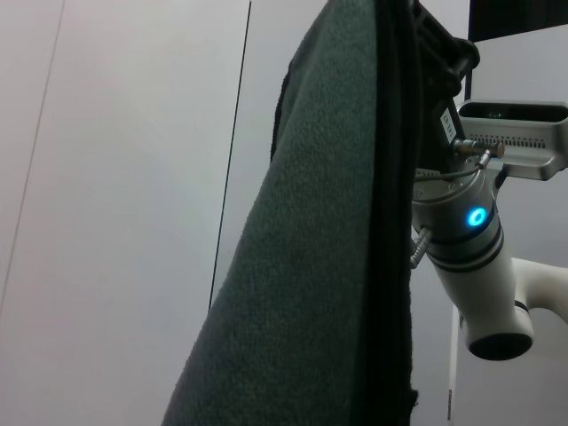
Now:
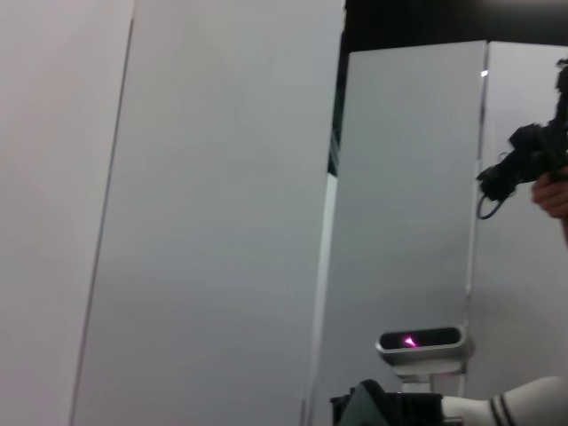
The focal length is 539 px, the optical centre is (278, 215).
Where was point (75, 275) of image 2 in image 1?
[197, 244]
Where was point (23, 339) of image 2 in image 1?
[146, 299]
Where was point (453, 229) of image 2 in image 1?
out of view
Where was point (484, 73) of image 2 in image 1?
out of view
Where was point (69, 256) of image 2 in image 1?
[192, 222]
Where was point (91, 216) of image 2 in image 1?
[213, 186]
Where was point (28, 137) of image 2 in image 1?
[155, 94]
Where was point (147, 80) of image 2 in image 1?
[269, 52]
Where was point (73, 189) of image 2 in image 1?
[196, 155]
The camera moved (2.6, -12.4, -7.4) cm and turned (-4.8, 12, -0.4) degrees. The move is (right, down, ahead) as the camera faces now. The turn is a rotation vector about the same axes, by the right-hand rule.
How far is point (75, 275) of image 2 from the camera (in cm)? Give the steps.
In image 1: (197, 244)
Lens distortion: small
With the camera's turn undone = (197, 244) rotated by (4.8, -12, 0.4) degrees = (76, 198)
Parallax in y = 198 - 275 = -77 px
Pixels from centre = 198 - 215 = -17 px
Depth = (focal length * move down - pixels from centre * move ahead) / parallax = (539 * (-12.4) - (-17) * (-7.4)) / (-77) = (-6683.6 - 125.8) / (-77) = -6809.4 / (-77) = 88.4 cm
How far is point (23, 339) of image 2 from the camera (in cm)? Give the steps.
In image 1: (146, 299)
Lens distortion: small
With the camera's turn undone = (146, 299) rotated by (4.8, -12, 0.4) degrees = (19, 256)
Parallax in y = 256 - 339 = -83 px
Pixels from centre = 256 - 215 = 41 px
Depth = (focal length * move down - pixels from centre * move ahead) / parallax = (539 * (-12.4) - 41 * (-7.4)) / (-83) = (-6683.6 - (-303.4)) / (-83) = -6380.2 / (-83) = 76.9 cm
